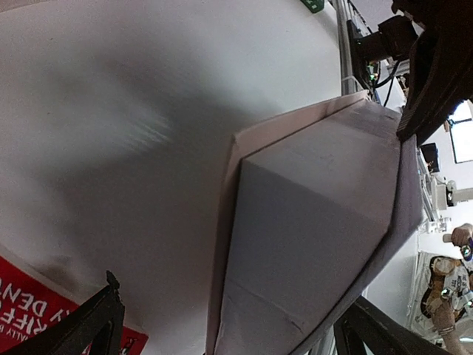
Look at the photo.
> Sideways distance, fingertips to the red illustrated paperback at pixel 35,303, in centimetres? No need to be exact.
Compared with the fingertips, the red illustrated paperback at pixel 35,303 sits off to the side by 10 cm left.
